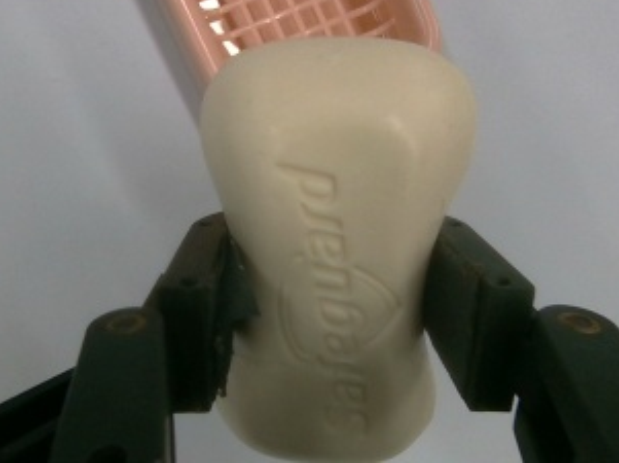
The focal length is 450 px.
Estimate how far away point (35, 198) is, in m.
0.169
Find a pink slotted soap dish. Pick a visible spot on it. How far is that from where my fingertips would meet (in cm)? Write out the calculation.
Where the fingertips would meet: pixel (320, 250), depth ≈ 11.2 cm
Pink slotted soap dish: pixel (303, 17), depth ≈ 17.6 cm
Forward = object depth - fingertip depth = 17.6 - 11.2 = 6.4 cm
Right of the fingertips ≈ -0.1 cm
Down from the fingertips ≈ -8.7 cm
Straight-line distance = √(forward² + right² + down²) = √(6.4² + (-0.1)² + (-8.7)²) = 10.8 cm
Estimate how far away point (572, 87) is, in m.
0.205
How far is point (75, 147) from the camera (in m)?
0.170
